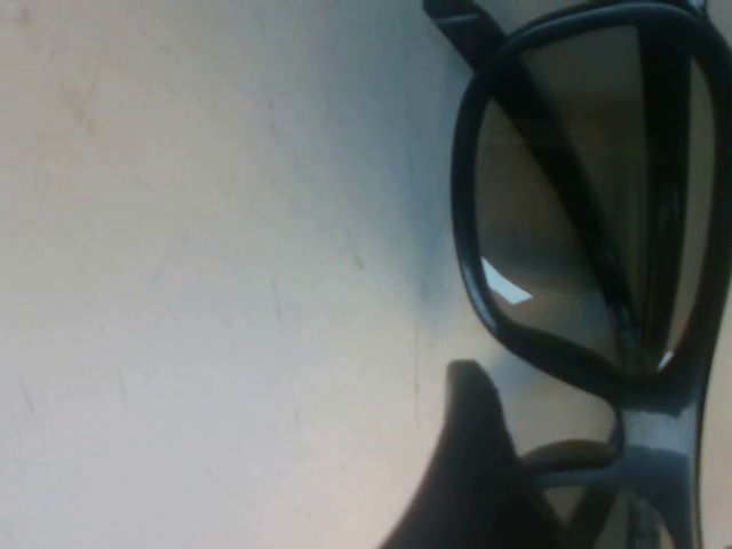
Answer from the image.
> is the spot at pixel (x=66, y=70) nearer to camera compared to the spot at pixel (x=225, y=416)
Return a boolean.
true
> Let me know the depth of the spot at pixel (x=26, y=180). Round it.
12cm
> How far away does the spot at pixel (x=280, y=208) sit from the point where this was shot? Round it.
12cm
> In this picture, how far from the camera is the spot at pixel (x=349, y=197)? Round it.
12cm
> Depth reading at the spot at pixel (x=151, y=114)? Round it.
12cm
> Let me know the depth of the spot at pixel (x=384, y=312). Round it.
13cm
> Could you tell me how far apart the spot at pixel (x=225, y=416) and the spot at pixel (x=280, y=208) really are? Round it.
4cm
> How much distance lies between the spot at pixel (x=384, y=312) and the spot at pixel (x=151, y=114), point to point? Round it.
5cm
